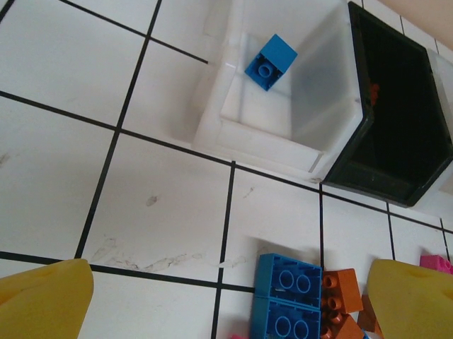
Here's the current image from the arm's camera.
Between the blue brick and the black tray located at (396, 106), which sits closer to the tool tip?
the blue brick
